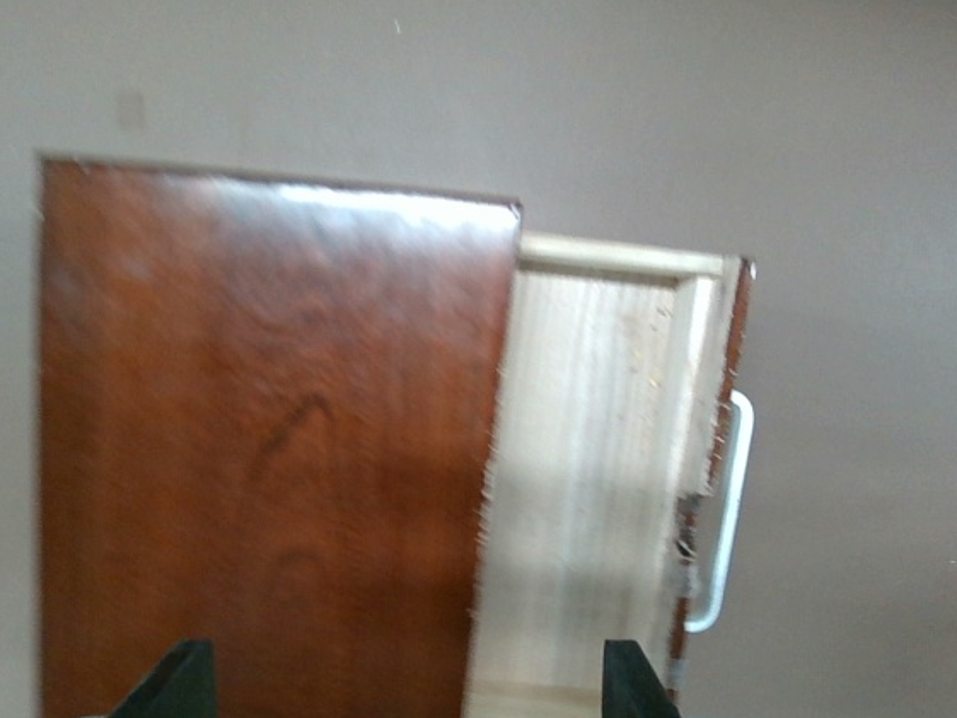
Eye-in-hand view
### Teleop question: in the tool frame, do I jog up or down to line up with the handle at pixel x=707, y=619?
It's down in the gripper's frame.

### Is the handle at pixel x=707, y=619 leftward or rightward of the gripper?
I'm going with right.

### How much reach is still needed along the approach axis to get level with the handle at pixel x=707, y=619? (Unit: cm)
Estimated 27.5 cm.

